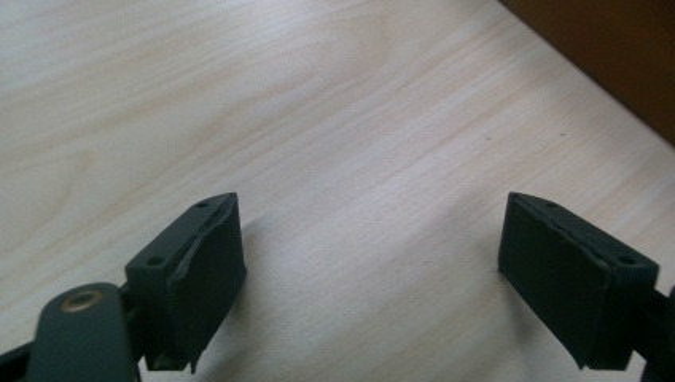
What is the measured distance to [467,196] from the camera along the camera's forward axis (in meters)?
0.118

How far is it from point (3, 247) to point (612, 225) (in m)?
0.196

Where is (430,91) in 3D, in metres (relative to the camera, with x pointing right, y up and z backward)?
(0.037, 0.039, -0.136)

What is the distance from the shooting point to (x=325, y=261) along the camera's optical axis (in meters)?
0.108

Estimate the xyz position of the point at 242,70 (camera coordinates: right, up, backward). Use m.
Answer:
(-0.038, 0.049, -0.139)

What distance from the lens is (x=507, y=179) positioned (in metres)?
0.121

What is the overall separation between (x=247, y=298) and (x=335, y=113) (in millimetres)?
72

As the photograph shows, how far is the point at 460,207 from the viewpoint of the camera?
0.381ft

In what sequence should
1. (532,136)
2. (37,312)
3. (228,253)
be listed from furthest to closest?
(532,136) > (37,312) > (228,253)

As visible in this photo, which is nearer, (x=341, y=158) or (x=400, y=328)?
(x=400, y=328)

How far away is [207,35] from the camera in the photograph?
14.6cm

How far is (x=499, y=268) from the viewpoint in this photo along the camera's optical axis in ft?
0.353

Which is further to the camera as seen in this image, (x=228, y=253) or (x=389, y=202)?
(x=389, y=202)

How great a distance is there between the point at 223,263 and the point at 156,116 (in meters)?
0.081

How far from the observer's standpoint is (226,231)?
0.255 ft

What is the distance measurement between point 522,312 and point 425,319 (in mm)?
29

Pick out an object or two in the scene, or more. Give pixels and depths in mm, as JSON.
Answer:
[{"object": "box", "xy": [605, 56], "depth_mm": 129}]

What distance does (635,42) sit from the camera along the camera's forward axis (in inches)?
4.68
